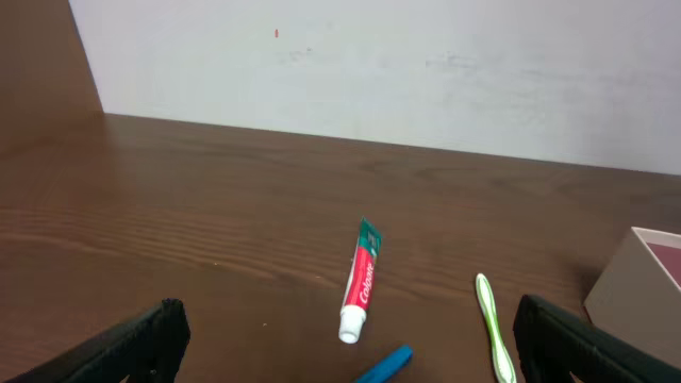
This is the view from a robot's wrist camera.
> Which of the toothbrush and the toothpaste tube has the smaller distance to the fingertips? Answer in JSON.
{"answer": "toothpaste tube"}
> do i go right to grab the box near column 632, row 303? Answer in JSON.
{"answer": true}
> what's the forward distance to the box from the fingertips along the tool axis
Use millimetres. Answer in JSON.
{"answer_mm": 119}
